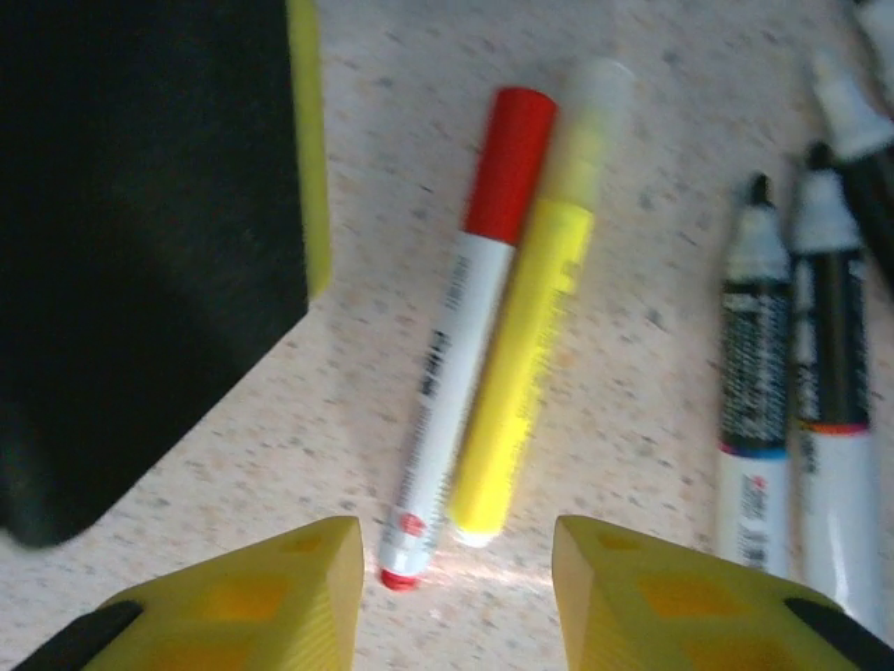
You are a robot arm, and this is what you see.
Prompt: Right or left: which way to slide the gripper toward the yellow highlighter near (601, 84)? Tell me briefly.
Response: Right!

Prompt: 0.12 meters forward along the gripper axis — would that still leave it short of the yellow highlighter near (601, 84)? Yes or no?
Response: no

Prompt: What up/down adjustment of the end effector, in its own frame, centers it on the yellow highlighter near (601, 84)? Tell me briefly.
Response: It's 0.069 meters up in the gripper's frame.

